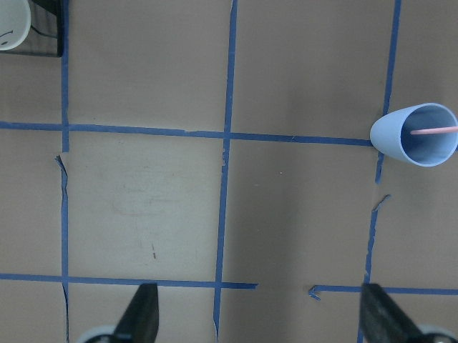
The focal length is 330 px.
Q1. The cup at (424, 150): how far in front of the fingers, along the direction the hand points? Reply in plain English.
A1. Around 31.2 cm forward.

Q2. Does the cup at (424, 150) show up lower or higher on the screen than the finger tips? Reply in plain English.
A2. In the 2D image, the cup at (424, 150) appears higher than the finger tips.

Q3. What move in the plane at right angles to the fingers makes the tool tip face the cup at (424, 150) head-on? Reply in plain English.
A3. Jog 25.4 cm to the right and 5.4 cm up.

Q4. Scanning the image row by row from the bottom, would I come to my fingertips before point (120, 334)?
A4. No.

